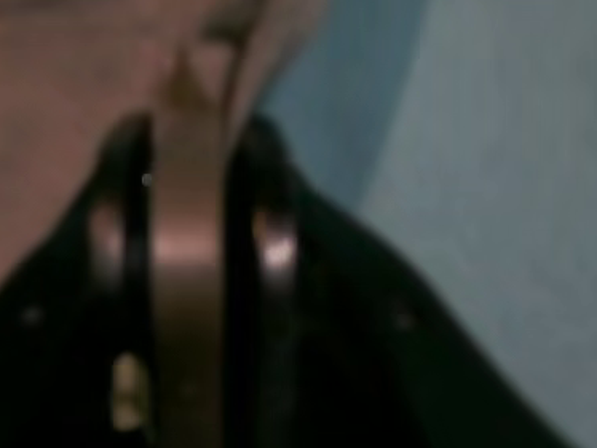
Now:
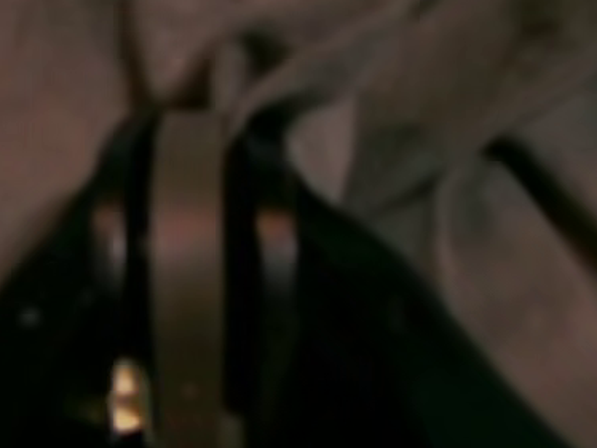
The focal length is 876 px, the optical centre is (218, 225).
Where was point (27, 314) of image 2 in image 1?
on the gripper
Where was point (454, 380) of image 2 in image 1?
on the gripper
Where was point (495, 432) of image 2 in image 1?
on the gripper
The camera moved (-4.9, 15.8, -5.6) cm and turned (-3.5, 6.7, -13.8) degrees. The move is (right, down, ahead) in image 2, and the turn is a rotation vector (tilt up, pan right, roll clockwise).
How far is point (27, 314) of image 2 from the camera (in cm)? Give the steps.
Match in image 1: it moves with the camera, so can't triangulate
Depth by eye ≈ 8.3 cm
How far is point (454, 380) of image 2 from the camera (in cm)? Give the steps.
Match in image 1: it moves with the camera, so can't triangulate
Depth by eye ≈ 7.2 cm
